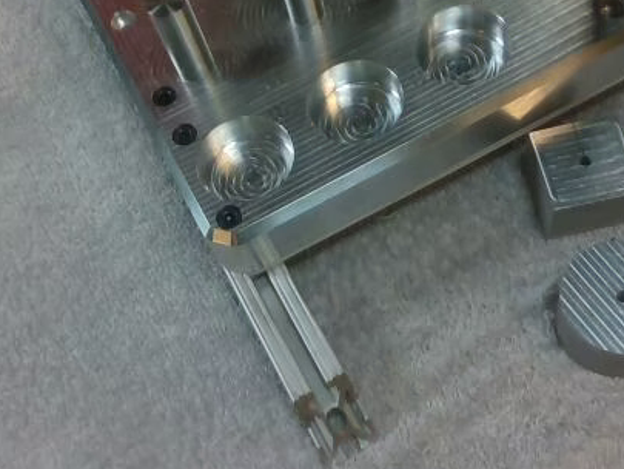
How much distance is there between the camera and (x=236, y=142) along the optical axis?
0.39 metres

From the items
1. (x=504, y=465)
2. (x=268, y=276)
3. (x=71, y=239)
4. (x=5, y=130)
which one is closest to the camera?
(x=504, y=465)

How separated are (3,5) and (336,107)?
0.23 m

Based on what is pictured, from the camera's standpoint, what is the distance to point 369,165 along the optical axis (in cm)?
38.0

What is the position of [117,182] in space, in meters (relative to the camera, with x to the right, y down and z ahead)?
(-0.094, -0.025, 0.459)

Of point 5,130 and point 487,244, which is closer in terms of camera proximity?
point 487,244

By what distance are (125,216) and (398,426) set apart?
16.5cm

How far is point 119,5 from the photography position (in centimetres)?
43.2

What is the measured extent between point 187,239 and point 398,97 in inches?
4.77

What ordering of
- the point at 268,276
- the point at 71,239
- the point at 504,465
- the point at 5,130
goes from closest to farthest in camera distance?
1. the point at 504,465
2. the point at 268,276
3. the point at 71,239
4. the point at 5,130

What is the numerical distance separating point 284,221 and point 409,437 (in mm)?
102

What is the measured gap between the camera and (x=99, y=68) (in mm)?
492

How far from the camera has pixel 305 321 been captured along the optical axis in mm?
389

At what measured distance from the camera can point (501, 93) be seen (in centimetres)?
38.3

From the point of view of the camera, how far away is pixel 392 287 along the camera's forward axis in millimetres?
414

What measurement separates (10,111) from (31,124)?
0.01 metres

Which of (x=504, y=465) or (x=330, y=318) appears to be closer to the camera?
(x=504, y=465)

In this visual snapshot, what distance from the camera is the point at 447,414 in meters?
0.39

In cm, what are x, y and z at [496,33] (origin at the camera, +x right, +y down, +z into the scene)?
(7.9, -8.6, 39.8)

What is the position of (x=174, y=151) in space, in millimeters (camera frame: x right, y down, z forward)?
(-57, -34, 394)

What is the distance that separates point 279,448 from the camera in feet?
1.28

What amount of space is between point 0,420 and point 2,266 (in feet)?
0.24

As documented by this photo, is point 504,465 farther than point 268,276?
No
